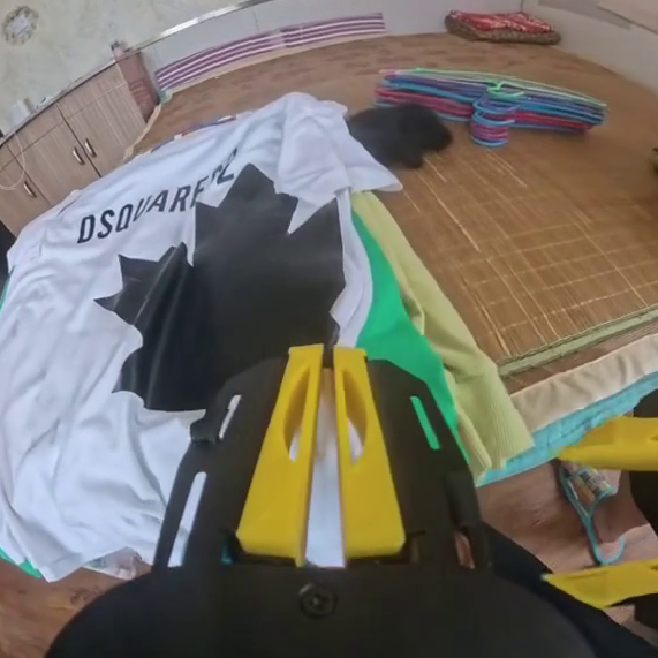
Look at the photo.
Q1. nearer the camera? point (131, 519) or point (355, 500)
A1. Point (355, 500).

Q2. Between point (131, 519) and point (355, 500), what's the distance? (in millimeters)
A2. 273 mm.

Q3. Which one's nearer, point (405, 54) or point (527, 108)?
A3. Point (527, 108).

Q4. What is the distance between point (587, 418) and point (375, 506), measured point to point? (in millimeters)
A4. 295 mm.

